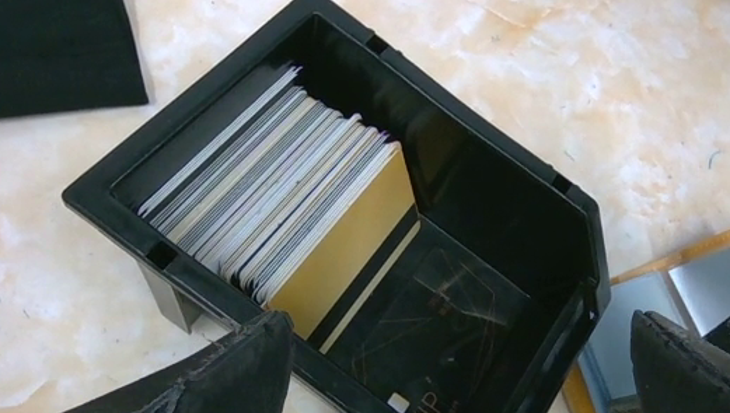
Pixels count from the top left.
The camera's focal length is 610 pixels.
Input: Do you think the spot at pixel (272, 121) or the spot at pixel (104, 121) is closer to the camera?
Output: Going with the spot at pixel (272, 121).
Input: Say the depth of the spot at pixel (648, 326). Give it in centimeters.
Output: Close to 12.6 centimetres.
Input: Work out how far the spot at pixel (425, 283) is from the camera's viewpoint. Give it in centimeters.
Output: The spot at pixel (425, 283) sits about 28.2 centimetres away.
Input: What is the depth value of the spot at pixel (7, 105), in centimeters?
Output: About 27.8 centimetres from the camera.
